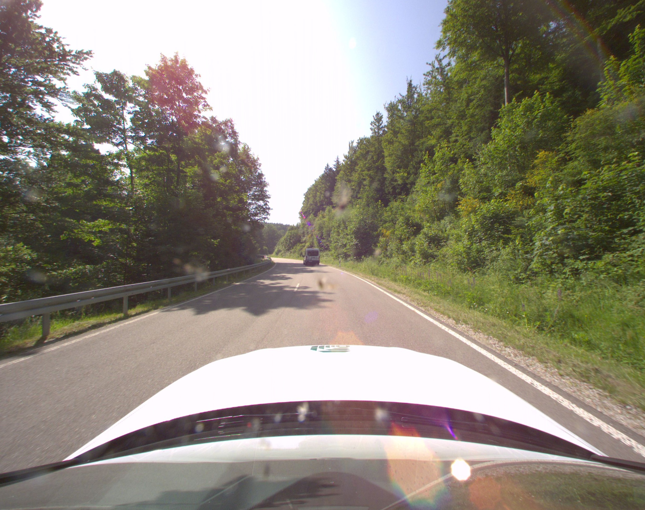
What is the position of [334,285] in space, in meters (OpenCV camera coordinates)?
(0.35, 1.58, 12.04)

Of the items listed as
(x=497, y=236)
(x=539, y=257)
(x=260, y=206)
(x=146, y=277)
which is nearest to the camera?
(x=539, y=257)

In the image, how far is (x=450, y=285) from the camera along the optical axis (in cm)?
1010

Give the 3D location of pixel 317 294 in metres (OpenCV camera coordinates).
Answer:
(-0.37, 1.57, 9.30)

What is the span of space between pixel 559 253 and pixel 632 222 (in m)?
1.93

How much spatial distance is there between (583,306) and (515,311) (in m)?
1.25

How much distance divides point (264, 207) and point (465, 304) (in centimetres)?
4896

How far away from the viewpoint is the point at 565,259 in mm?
7531

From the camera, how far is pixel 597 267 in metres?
6.55

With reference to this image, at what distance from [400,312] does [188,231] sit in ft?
41.3

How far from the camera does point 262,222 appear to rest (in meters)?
49.0

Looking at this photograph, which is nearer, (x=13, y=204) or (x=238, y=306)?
(x=238, y=306)

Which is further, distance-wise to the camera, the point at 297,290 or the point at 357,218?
the point at 357,218

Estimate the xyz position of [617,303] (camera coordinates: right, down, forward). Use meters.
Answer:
(6.24, 1.05, 5.18)

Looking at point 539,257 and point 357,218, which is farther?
point 357,218

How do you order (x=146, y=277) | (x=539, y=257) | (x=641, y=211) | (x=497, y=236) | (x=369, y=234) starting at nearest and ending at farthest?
(x=641, y=211) < (x=539, y=257) < (x=497, y=236) < (x=146, y=277) < (x=369, y=234)

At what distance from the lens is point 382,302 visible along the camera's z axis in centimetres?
759

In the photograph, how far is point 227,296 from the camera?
9.44 m

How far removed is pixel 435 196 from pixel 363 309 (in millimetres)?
18447

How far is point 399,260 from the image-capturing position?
785 inches

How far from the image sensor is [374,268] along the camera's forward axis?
68.8 ft

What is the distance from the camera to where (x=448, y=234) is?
1755 centimetres

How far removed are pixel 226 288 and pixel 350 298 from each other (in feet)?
21.9
